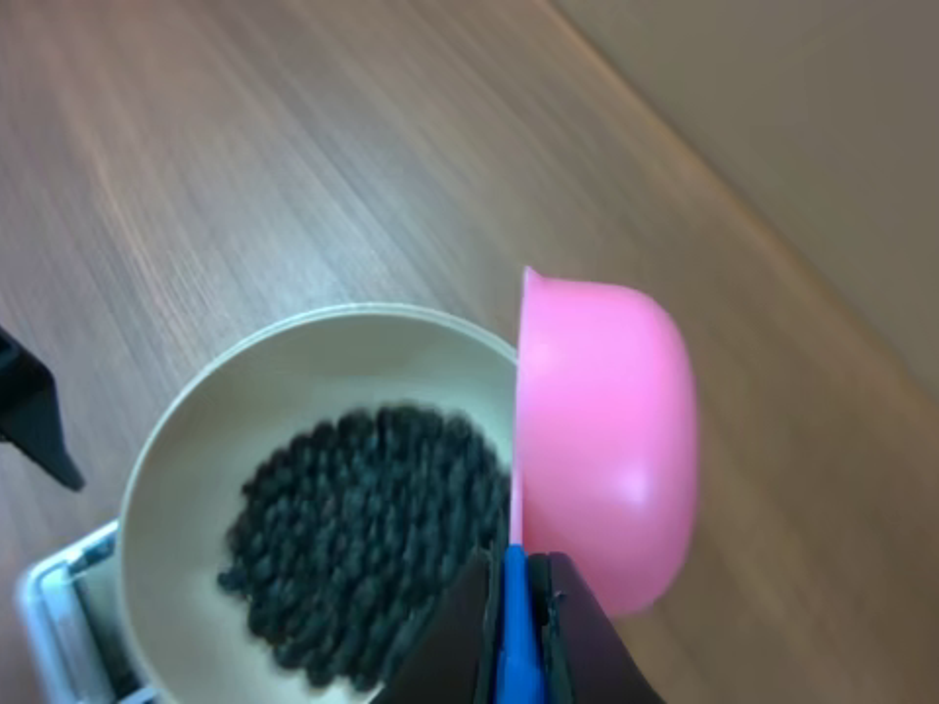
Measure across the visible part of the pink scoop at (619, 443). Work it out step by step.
Physical span ≈ 3.6 cm
Edge pixels: (514, 439), (696, 447)
Span in pixels = √((696 - 514)² + (447 - 439)²) = 182 px
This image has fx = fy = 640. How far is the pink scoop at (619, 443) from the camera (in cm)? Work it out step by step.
Distance = focal length · physical span / span in pixels = 640 · 3.6 / 182 = 12.7 cm
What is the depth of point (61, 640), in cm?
26.8
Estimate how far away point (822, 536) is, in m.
0.348
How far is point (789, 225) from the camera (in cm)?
43.8
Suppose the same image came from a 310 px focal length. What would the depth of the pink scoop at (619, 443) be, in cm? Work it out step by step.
Distance = focal length · physical span / span in pixels = 310 · 3.6 / 182 = 6.1 cm
